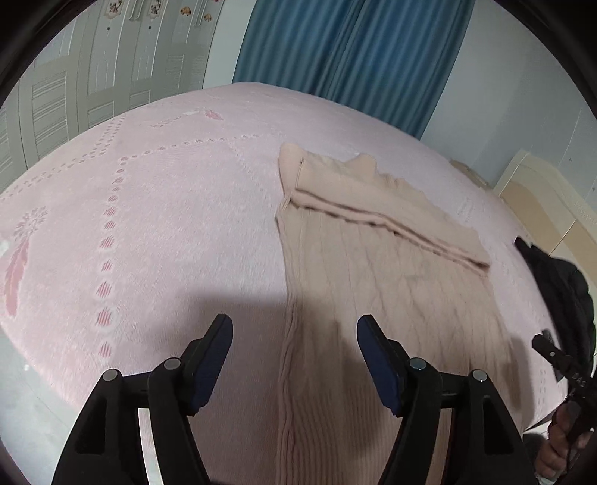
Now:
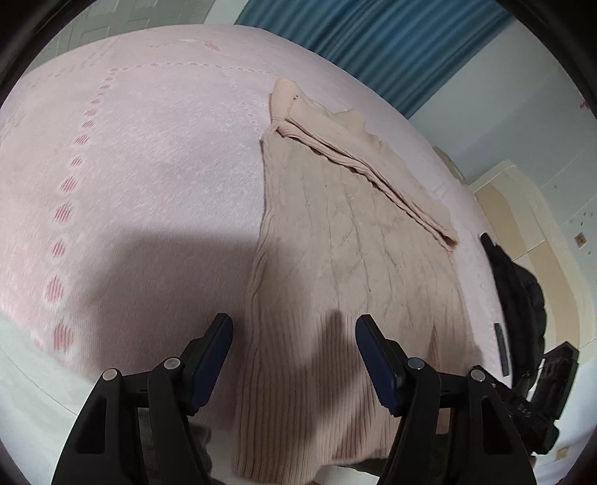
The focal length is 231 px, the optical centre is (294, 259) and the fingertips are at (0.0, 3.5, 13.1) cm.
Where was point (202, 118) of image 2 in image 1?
[216, 205]
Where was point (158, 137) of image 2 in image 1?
[177, 234]
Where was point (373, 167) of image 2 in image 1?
[391, 216]
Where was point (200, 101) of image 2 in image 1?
[211, 185]
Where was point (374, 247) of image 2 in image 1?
[401, 306]
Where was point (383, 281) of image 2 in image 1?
[411, 341]
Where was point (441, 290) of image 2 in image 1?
[477, 325]
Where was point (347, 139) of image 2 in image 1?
[361, 192]
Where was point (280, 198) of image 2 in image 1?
[301, 281]
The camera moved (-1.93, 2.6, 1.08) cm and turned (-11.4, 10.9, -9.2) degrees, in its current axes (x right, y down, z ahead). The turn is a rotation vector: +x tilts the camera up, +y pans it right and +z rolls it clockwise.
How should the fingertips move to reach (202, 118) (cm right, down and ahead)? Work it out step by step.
In image 1: (216, 205)
Lens distortion: too large to triangulate
Depth by eye: about 19.3 cm
Right of the camera: about -9.6 cm
Down from the camera: about -14.7 cm
From the fingertips = (right, down, depth) - fingertips = (-9.6, -14.7, 19.3) - (0.0, 3.5, 13.1) = (-9.6, -18.2, 6.2) cm
Would closing now pinch that exact spot? no
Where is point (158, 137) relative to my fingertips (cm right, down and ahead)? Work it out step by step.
In image 1: (177, 234)
Lens distortion: too large to triangulate
Depth by eye: about 15.4 cm
Right of the camera: about -11.8 cm
Down from the camera: about -10.6 cm
From the fingertips = (right, down, depth) - fingertips = (-11.8, -10.6, 15.4) - (0.0, 3.5, 13.1) = (-11.8, -14.1, 2.3) cm
Would closing now pinch that exact spot? no
